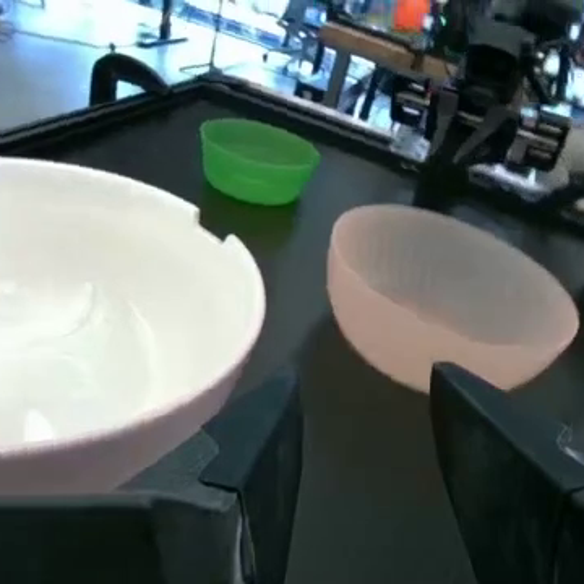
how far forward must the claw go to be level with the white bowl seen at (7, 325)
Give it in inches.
Approx. 5.5 inches.
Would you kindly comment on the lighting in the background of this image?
Bright, with overexposed patches.
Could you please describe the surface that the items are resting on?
They are on a dark, black tabletop with a raised edge.
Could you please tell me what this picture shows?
A close view past dark gripper fingers shows a large white bowl with a notched rim, a pale pink bowl and a green bowl at a black table, with robotic equipment and a bright room behind.
